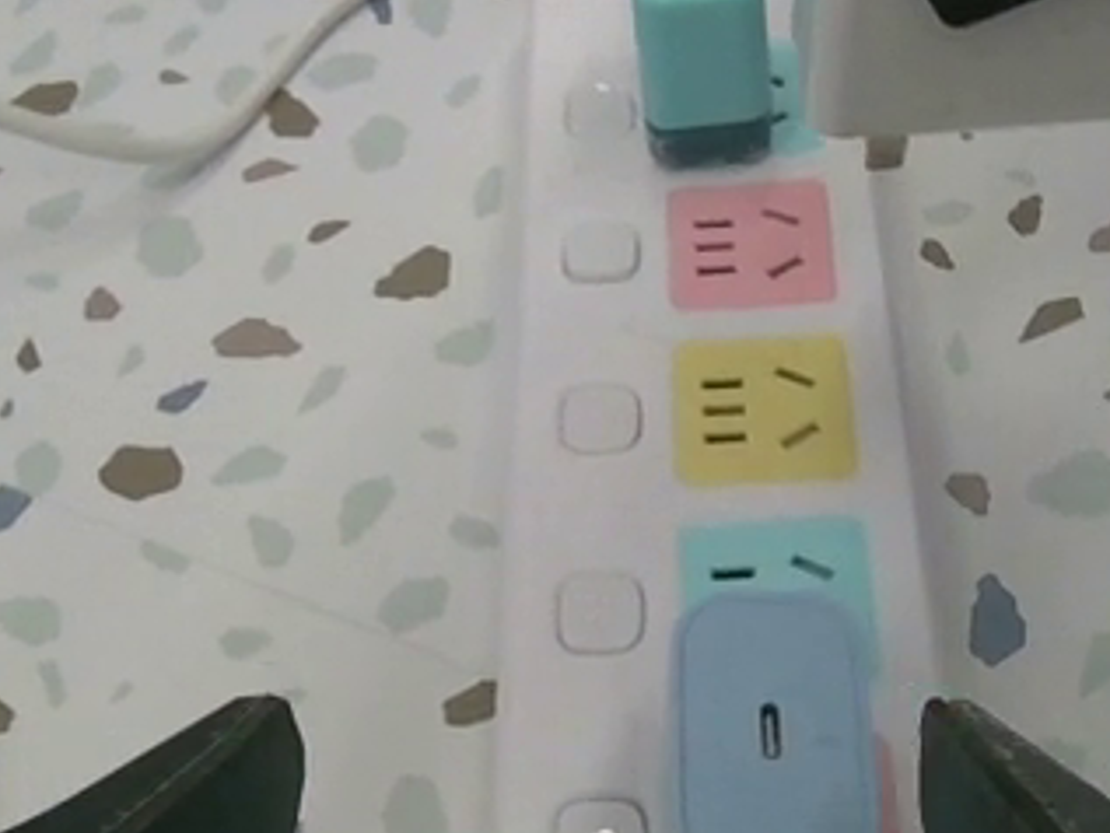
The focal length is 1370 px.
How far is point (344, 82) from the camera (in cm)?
36.1
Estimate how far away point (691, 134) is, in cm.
28.8
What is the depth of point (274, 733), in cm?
13.9
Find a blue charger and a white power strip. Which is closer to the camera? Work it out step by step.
Blue charger: at (772, 806), depth ≈ 17.9 cm
White power strip: at (663, 281), depth ≈ 28.1 cm
Comparison: 17.9 < 28.1
Answer: blue charger
